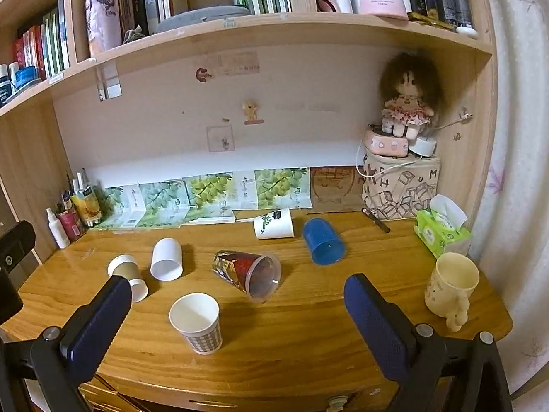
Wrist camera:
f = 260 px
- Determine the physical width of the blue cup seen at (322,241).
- For the blue cup seen at (322,241), the width is 2.5 in.
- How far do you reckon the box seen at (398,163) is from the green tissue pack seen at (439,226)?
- The vector from the box to the green tissue pack has a length of 7.0 in.
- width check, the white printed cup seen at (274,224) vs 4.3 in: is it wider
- no
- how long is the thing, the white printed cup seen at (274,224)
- The real-world length of the white printed cup seen at (274,224) comes to approximately 3.4 in.
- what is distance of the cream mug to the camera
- The cream mug sits 11.0 in from the camera.
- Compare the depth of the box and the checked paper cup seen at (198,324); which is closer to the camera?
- Between the box and the checked paper cup seen at (198,324), the one that comes first in depth is the checked paper cup.
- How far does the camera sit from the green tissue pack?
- In this image, the depth of the green tissue pack is roughly 16.5 in.
